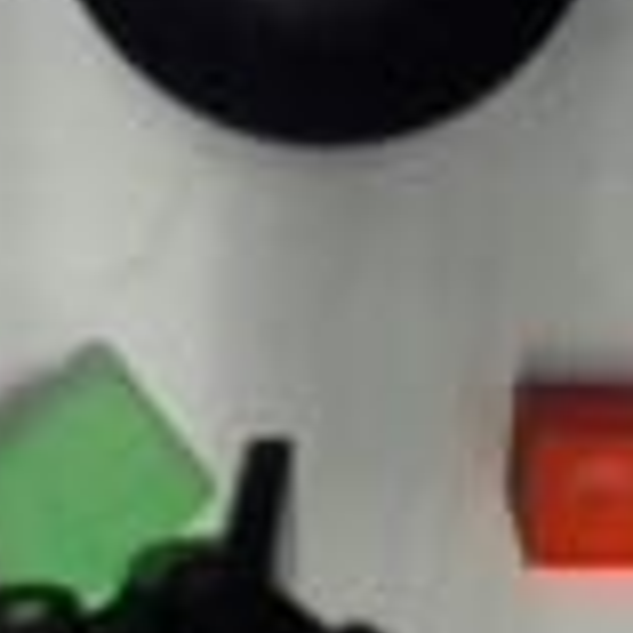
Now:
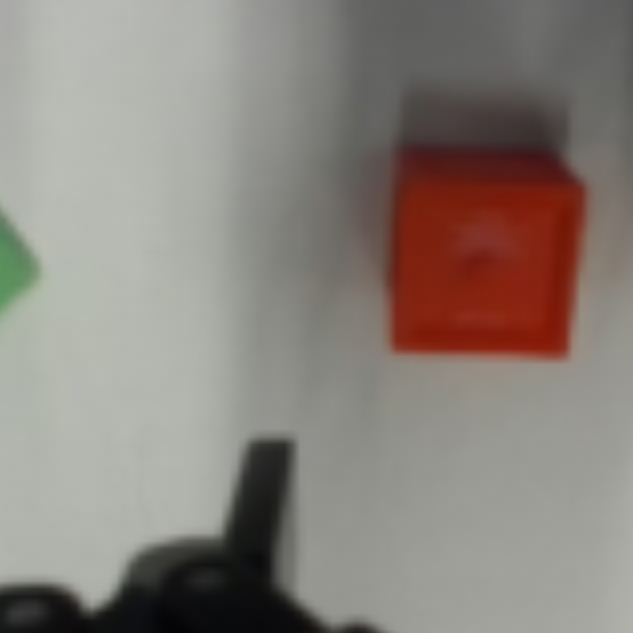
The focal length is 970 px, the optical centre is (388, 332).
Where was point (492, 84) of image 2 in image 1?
[595, 337]
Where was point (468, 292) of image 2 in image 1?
[589, 521]
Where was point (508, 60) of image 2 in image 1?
[608, 318]
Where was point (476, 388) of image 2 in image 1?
[580, 579]
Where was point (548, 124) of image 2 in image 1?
out of view
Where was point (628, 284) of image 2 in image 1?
out of view
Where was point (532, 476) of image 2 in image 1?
out of view
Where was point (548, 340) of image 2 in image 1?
out of view
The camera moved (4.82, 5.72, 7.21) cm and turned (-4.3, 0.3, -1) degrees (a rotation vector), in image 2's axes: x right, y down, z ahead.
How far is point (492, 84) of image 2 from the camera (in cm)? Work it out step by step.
In image 1: (595, 337)
Lens distortion: small
Corrected for the turn = (595, 337) rotated by (4.3, -0.3, 1) degrees = (591, 268)
Shift in y = 268 - 84 = 184 px
Pixels from centre = 268 - 332 = -64 px
Depth = (focal length * move down - pixels from centre * move ahead) / shift = (970 * 5.72 - (-64) * 7.21) / 184 = (5548.4 - (-461.44)) / 184 = 6009.84 / 184 = 32.7 cm
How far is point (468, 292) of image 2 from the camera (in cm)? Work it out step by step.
In image 1: (589, 521)
Lens distortion: small
Corrected for the turn = (589, 521) rotated by (4.3, -0.3, 1) degrees = (579, 450)
Shift in y = 450 - 292 = 158 px
Pixels from centre = 450 - 332 = 118 px
Depth = (focal length * move down - pixels from centre * move ahead) / shift = (970 * 5.72 - 118 * 7.21) / 158 = (5548.4 - 850.78) / 158 = 4697.62 / 158 = 29.7 cm
